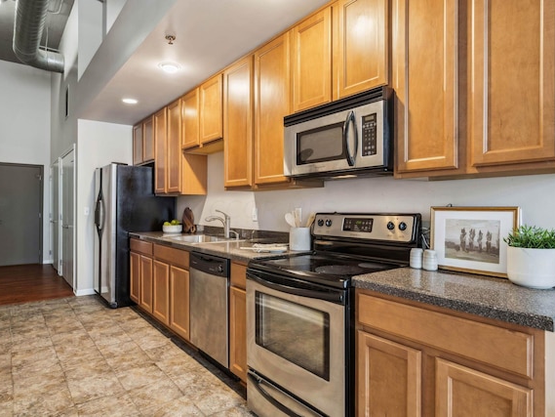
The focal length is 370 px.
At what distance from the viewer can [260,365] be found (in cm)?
202

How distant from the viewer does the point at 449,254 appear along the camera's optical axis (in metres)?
1.79

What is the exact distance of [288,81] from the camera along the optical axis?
2.37 metres

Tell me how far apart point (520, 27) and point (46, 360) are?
3.53 metres

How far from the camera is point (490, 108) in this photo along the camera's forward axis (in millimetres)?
1442

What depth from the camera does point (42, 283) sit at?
17.9 ft

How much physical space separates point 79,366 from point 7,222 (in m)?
5.69

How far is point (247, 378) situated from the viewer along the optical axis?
2.15 m

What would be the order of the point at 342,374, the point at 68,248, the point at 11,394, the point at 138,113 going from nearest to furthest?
the point at 342,374
the point at 11,394
the point at 138,113
the point at 68,248

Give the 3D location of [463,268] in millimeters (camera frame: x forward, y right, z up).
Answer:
(1720, 867, -277)

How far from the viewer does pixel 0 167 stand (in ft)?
22.3

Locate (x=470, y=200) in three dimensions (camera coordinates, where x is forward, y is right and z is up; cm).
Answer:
(178, 93, 4)

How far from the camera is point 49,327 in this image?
11.5 feet

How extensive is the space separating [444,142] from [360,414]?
1.20 metres

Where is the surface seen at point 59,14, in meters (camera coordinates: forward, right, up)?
(5.26, -3.17, 2.82)

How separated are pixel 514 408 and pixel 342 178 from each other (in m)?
1.34

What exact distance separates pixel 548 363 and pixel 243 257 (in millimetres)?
1525

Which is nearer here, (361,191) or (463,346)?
(463,346)

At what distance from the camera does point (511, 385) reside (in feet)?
3.67

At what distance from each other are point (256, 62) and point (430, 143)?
1551mm

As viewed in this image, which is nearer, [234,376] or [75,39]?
[234,376]

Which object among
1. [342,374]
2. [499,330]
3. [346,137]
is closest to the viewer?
[499,330]

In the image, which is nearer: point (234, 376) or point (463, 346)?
point (463, 346)
